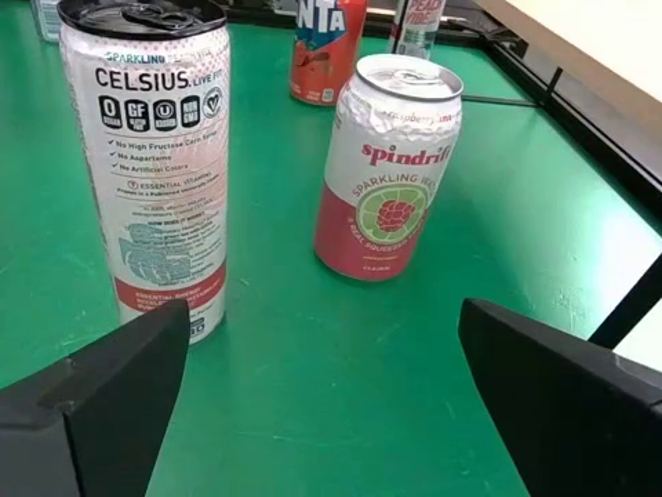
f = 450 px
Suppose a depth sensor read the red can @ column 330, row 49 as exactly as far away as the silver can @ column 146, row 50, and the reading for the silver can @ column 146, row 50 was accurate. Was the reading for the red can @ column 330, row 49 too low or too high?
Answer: too low
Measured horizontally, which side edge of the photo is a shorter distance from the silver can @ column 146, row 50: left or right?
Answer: left
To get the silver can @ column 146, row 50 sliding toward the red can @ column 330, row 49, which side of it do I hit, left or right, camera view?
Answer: left
